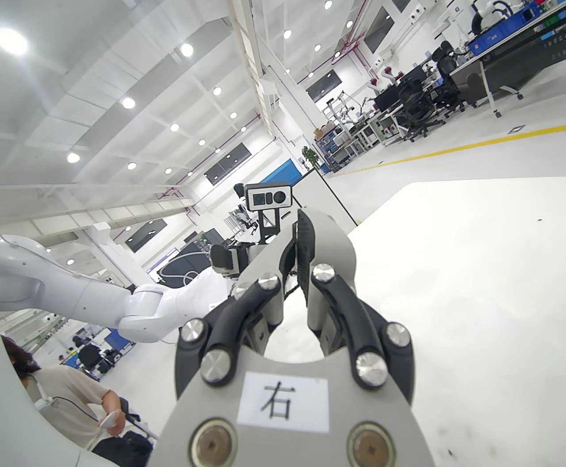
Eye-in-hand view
I want to know how far the surface at <244, 17> is from the surface at <195, 45>. A rough figure will do.

3ft

how far the surface at <328, 58> from the surface at <513, 223>
A rough figure will do.

25ft

Estimate how far from the lens the surface at <194, 153> is. A rough figure will do.

19ft

If I'm looking through this camera, how far away is the surface at <195, 45>? A rough figure will do.

10ft

In terms of distance from the camera, does the surface at <215, 74> exceed the surface at <414, 398>?

yep

Which of the two, the surface at <244, 17> or the surface at <513, 223>, is further from the camera?

the surface at <244, 17>

Where along the depth axis is the surface at <328, 58>, counting from the camera? A rough figure will do.

20ft

Between the surface at <215, 74> and the surface at <194, 153>, how far is it? A rough figure will do.

8ft

